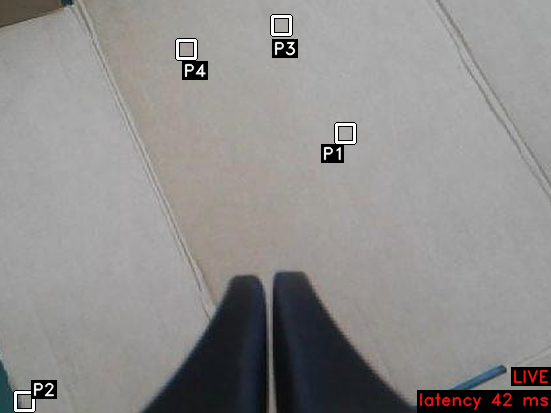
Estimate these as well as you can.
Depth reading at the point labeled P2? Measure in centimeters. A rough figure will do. Roughly 35 cm.
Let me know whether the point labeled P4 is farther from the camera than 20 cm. yep
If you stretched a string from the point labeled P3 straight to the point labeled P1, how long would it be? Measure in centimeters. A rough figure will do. 7 cm
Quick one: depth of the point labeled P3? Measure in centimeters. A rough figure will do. 35 cm or so.
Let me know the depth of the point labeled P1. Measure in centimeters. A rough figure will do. The point labeled P1 sits about 34 cm away.
